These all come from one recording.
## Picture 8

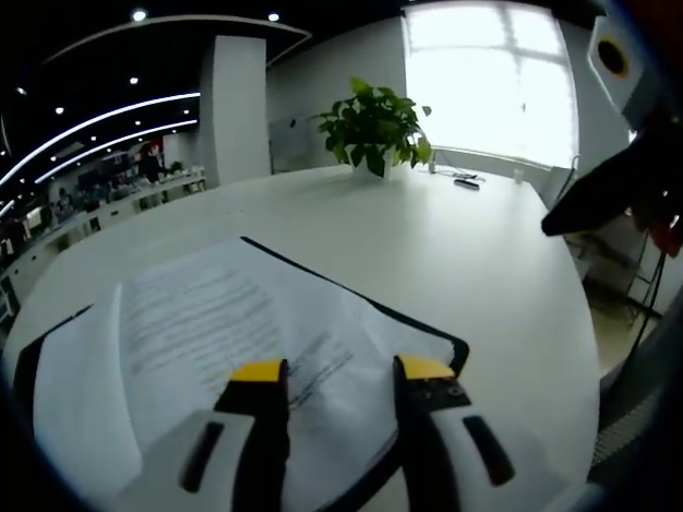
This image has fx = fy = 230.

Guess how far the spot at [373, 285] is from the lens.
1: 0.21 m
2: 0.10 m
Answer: 1: 0.21 m
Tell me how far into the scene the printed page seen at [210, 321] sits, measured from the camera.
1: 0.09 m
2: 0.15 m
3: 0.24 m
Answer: 2: 0.15 m
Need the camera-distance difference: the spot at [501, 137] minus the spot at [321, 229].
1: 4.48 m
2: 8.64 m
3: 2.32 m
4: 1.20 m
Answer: 4: 1.20 m
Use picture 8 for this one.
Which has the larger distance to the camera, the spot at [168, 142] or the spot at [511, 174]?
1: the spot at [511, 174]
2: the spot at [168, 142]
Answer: 2: the spot at [168, 142]
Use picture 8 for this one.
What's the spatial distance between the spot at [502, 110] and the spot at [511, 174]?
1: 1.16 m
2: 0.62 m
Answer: 2: 0.62 m
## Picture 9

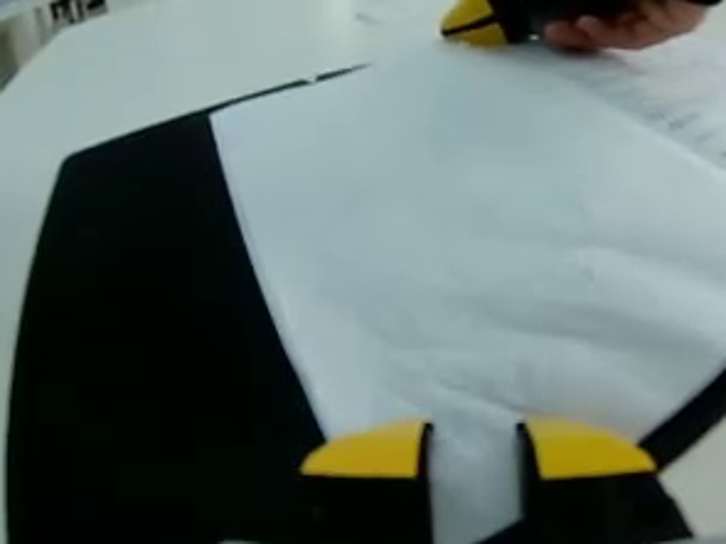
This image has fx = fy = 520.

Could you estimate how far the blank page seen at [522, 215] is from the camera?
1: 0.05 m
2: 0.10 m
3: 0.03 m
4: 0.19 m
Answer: 4: 0.19 m
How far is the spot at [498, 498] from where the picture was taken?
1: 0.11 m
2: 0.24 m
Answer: 1: 0.11 m
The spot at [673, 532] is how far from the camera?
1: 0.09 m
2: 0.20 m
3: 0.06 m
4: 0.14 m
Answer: 3: 0.06 m
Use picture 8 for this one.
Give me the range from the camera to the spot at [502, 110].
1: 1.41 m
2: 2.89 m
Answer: 1: 1.41 m
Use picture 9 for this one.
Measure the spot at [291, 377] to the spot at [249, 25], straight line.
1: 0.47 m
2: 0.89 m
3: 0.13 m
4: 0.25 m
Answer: 1: 0.47 m
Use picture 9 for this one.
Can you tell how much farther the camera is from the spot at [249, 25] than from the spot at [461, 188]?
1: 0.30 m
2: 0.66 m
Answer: 1: 0.30 m
